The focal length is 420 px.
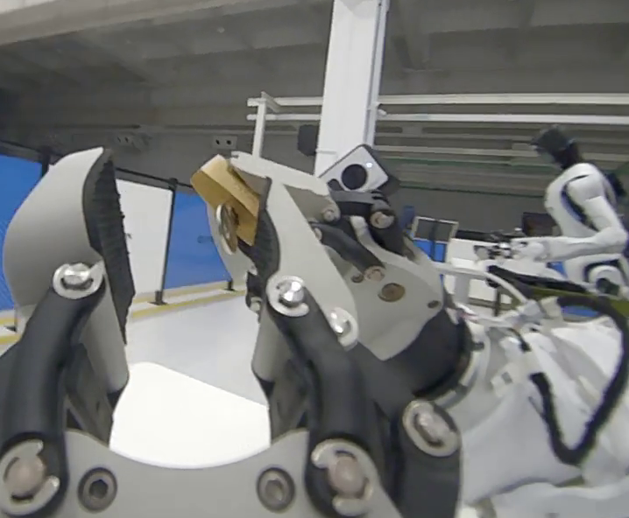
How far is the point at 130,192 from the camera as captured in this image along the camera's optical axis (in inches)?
118.68

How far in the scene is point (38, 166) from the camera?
7.119 feet

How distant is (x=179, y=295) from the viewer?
3987 mm

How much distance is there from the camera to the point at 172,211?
3589mm

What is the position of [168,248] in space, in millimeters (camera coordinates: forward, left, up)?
(3649, 1291, 70)

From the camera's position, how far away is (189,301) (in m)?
3.84

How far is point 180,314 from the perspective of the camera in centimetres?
336.9

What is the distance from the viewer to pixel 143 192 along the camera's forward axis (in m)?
3.16

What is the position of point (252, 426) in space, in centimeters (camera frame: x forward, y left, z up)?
(62.6, 8.8, -23.7)

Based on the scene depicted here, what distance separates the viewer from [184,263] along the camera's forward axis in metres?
3.94

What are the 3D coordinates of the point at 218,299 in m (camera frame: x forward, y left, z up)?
(4.156, 0.932, -0.414)

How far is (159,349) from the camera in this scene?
2.53 metres
